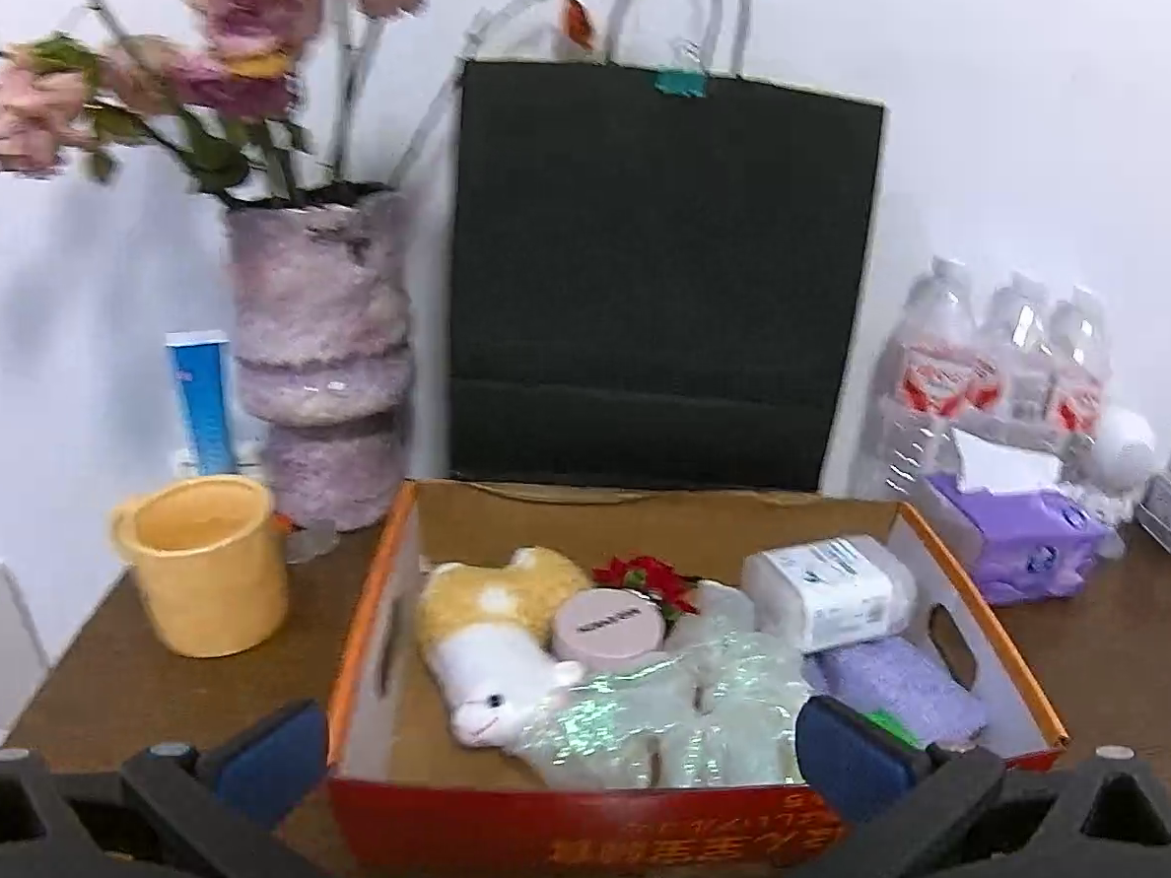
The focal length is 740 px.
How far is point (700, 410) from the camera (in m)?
0.455
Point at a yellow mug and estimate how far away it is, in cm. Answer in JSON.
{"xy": [184, 525], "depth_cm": 43.0}
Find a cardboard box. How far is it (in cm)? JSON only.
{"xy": [414, 797], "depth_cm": 26.1}
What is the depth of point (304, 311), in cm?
42.5
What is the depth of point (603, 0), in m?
0.421
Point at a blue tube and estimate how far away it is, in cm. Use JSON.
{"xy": [195, 352], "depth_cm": 47.2}
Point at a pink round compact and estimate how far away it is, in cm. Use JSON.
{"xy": [606, 628], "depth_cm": 36.9}
